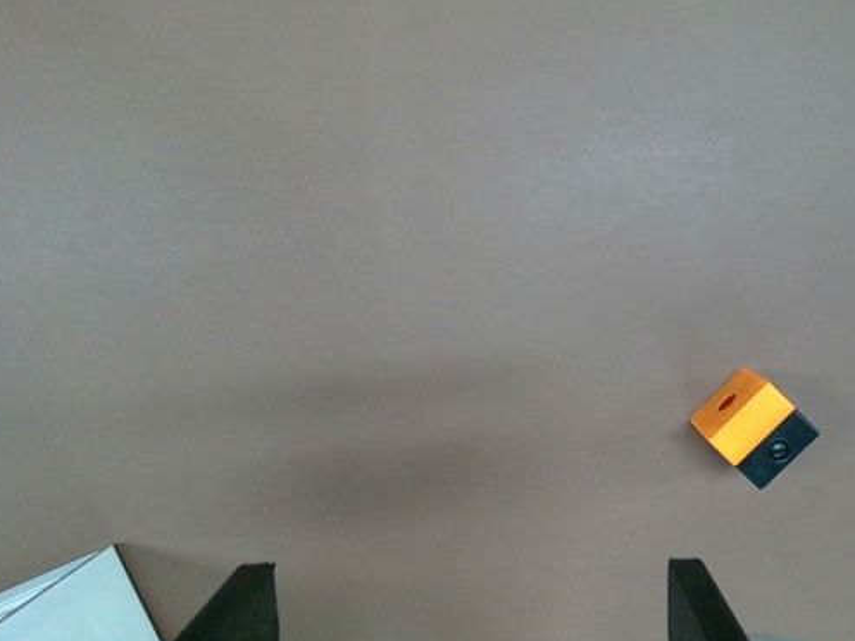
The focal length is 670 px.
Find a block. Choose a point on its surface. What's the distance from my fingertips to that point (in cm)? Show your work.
Where the fingertips would meet: pixel (472, 572), depth ~ 16.4 cm
Block: pixel (750, 423), depth ~ 56.5 cm
Forward = object depth - fingertip depth = 56.5 - 16.4 = 40.1 cm
Right of the fingertips ~ 21.0 cm
Down from the fingertips ~ 1.9 cm
Straight-line distance = sqrt(forward**2 + right**2 + down**2) = sqrt(40.1**2 + 21.0**2 + 1.9**2) = 45.3 cm
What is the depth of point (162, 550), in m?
0.671
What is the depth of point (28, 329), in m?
0.647
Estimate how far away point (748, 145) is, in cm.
61.2
